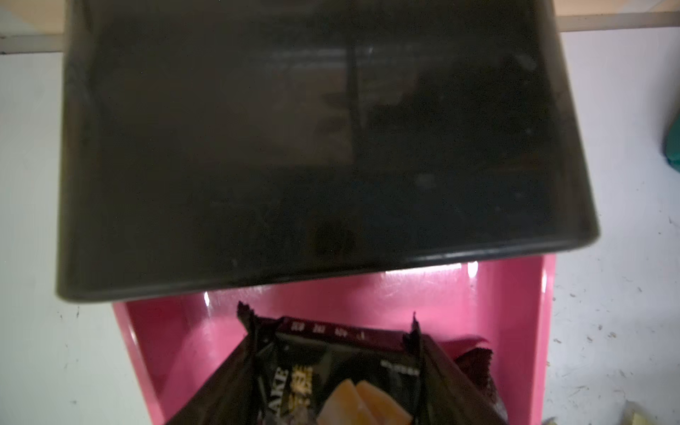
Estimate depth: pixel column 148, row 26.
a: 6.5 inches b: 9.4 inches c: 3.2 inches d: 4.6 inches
c
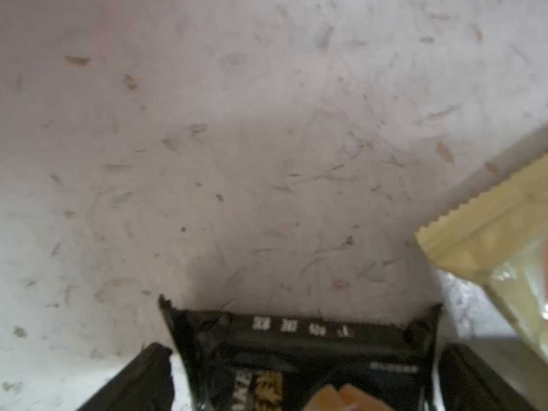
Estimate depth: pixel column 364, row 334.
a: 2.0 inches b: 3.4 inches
b
